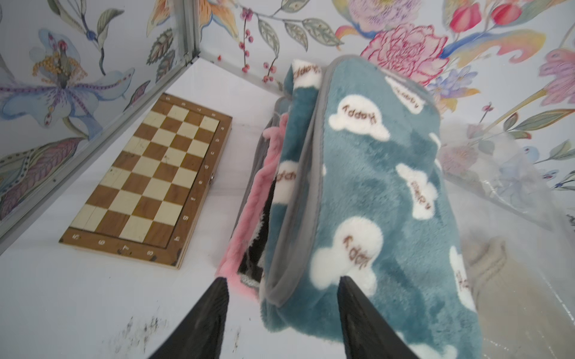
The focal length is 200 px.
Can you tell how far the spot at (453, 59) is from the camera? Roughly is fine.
approx. 38 cm

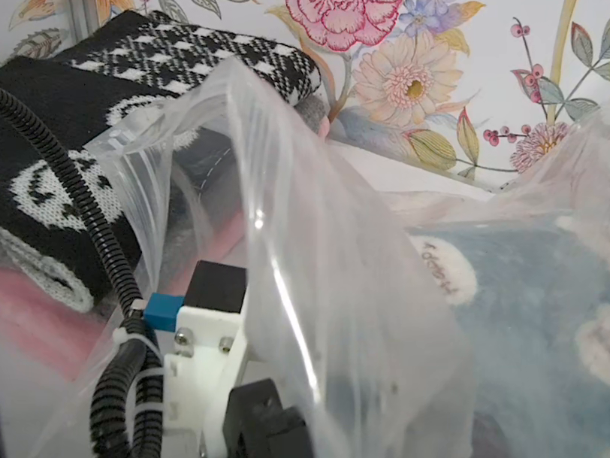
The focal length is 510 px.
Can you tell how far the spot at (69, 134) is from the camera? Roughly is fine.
approx. 35 cm

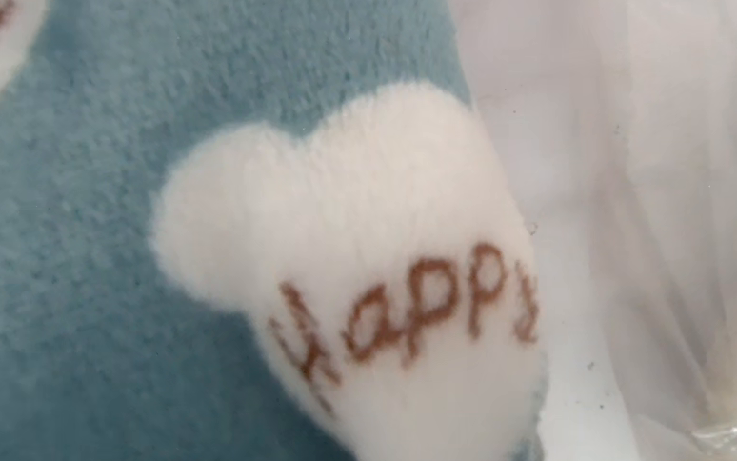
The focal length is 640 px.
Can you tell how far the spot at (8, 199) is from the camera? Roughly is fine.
approx. 10 cm

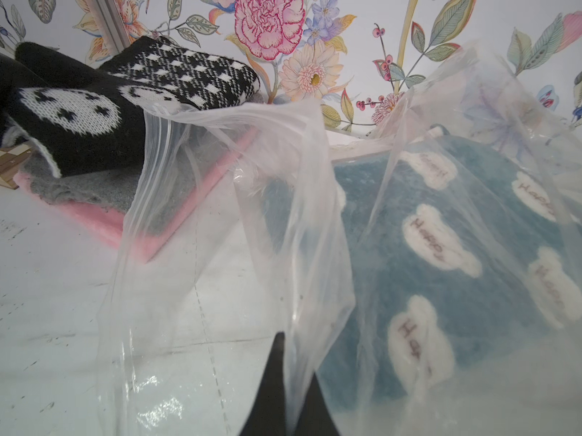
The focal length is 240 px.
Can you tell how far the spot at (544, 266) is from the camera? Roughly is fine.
approx. 21 cm

